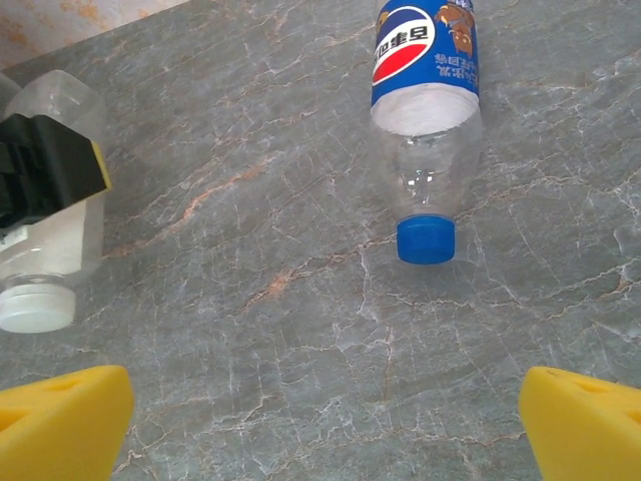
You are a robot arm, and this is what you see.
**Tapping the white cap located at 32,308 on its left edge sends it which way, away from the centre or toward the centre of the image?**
Toward the centre.

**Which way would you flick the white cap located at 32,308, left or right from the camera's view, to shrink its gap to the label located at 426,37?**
Right.

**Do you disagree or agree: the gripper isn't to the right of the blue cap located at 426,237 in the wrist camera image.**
Agree.

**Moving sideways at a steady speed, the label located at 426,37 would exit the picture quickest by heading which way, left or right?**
Right.

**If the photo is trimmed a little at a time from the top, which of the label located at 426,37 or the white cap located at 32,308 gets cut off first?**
The label.

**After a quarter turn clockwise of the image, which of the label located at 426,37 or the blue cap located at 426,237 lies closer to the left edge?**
The blue cap.

